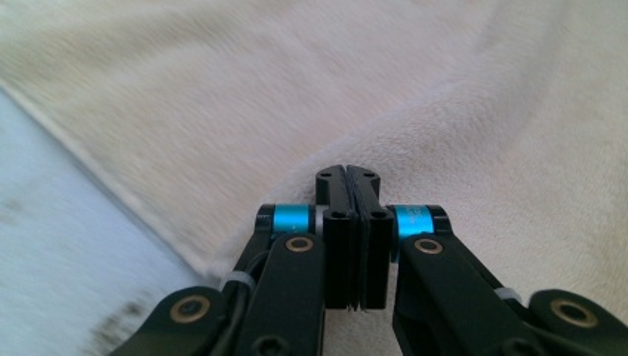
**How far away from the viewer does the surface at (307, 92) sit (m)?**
Depth: 0.161 meters.

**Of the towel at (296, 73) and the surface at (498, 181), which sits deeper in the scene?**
The towel at (296, 73), by depth.

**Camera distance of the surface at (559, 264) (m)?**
Roughly 0.117 meters.

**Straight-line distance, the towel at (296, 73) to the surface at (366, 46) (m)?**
Somewhere around 0.043 meters.

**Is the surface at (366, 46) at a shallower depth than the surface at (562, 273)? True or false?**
False.

